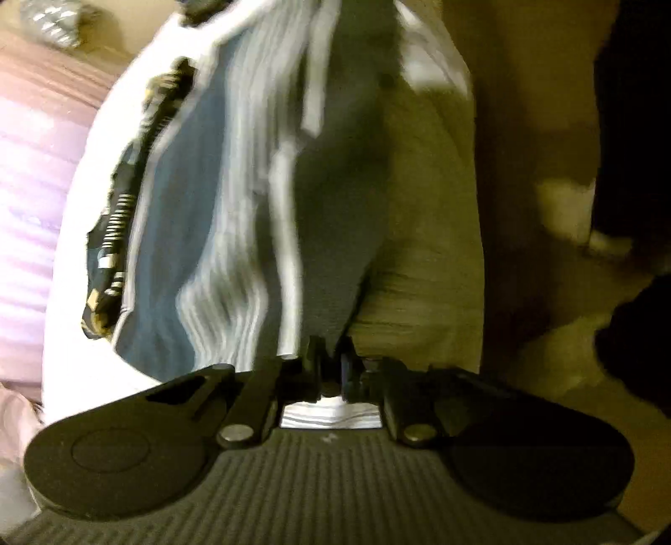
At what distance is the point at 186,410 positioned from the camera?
0.218ft

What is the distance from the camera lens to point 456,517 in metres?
0.037

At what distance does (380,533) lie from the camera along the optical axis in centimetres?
3.6

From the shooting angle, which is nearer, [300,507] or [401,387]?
[300,507]

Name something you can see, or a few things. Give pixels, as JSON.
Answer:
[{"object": "striped sweater", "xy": [235, 218]}, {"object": "bed", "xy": [71, 260]}]

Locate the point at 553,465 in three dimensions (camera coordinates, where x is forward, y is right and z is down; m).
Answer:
(0.042, 0.044, 0.038)

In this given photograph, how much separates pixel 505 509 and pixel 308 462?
0.039 m

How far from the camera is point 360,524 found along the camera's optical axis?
3.8 cm

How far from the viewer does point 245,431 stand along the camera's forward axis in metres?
0.061

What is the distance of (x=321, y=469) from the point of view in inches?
2.04

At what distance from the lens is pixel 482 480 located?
0.044 metres

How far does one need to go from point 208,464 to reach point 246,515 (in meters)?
0.016

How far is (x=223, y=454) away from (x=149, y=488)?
0.72 inches

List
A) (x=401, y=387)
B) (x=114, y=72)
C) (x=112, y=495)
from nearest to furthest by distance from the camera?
(x=112, y=495), (x=401, y=387), (x=114, y=72)

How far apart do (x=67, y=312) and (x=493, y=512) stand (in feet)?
2.869

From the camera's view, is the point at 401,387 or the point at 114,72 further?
the point at 114,72

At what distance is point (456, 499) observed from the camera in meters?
0.041

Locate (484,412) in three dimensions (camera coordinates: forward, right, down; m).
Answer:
(0.064, 0.036, 0.033)
